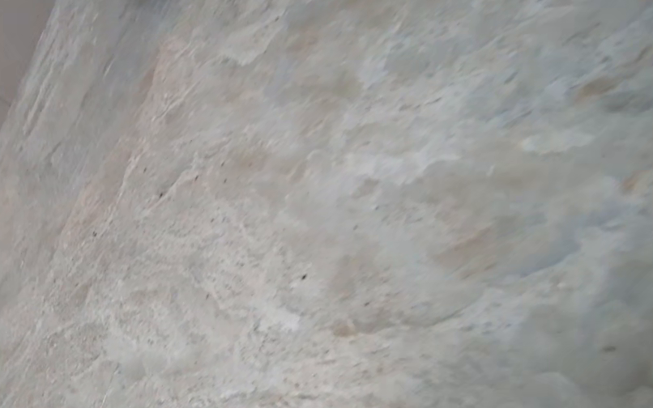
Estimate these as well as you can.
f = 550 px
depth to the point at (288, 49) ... 27.2 centimeters.
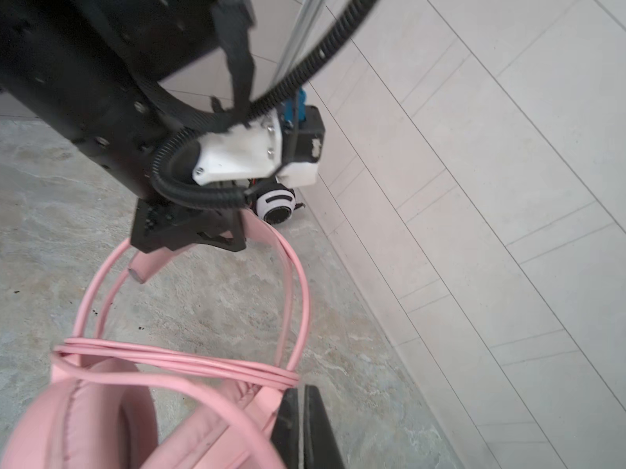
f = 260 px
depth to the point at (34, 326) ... 31.8 centimeters.
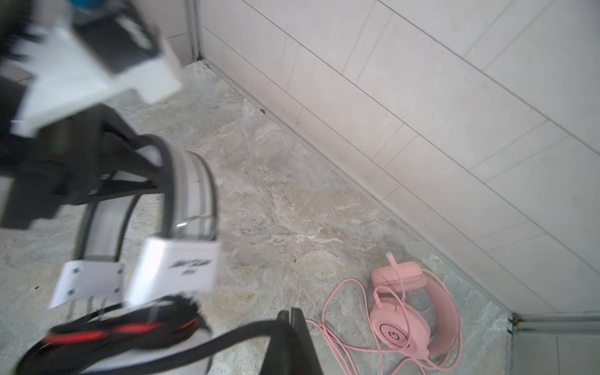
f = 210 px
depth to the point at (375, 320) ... 40.5 centimeters.
